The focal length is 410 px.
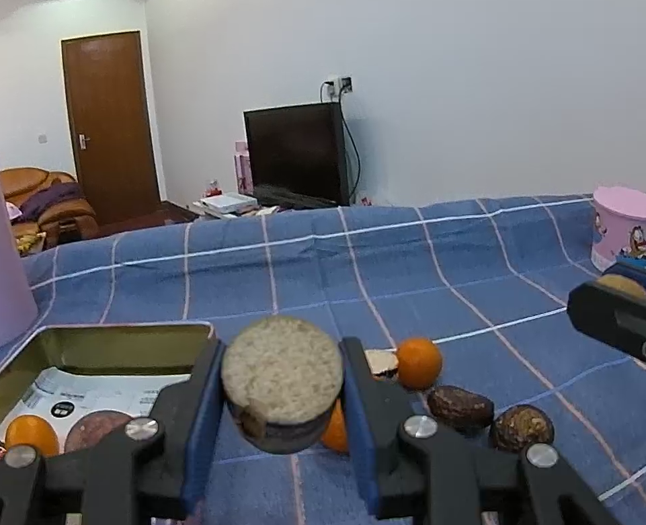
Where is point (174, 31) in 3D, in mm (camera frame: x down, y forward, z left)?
(-2059, 3071, 1285)

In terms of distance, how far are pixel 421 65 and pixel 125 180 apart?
11.794 feet

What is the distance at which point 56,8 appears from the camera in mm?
2965

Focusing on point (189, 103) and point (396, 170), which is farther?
point (189, 103)

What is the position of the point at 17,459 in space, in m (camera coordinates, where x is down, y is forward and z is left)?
(0.040, 0.057, 0.058)

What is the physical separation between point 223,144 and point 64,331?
2738 millimetres

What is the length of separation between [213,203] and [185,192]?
168.0 centimetres

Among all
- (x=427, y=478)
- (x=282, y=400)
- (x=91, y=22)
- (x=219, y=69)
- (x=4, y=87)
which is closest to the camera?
(x=427, y=478)

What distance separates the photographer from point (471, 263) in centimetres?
43.9

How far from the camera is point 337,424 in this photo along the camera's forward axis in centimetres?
20.3

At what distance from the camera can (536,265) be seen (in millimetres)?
436

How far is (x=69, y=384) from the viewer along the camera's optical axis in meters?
0.267

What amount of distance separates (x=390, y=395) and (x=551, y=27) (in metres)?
1.289

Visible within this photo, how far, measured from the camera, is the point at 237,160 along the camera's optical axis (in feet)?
7.915

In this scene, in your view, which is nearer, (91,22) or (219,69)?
(219,69)

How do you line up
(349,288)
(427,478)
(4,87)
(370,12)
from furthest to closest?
(4,87) → (370,12) → (349,288) → (427,478)

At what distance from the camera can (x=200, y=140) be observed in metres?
3.123

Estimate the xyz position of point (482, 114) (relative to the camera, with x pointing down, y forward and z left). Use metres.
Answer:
(-0.481, 1.233, -0.540)

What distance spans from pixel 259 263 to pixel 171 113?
3.688 m

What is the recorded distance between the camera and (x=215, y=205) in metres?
2.204

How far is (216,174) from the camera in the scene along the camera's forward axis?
3.035 meters

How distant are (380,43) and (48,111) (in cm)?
350.3

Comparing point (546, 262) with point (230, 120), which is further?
point (230, 120)
